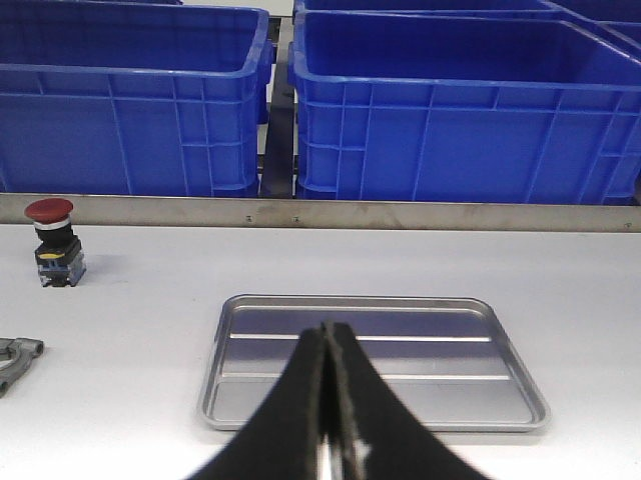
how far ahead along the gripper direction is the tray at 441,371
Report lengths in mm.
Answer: 220 millimeters.
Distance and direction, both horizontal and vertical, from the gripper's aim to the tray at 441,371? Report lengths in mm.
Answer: Go 90 millimeters to the right and 165 millimeters down.
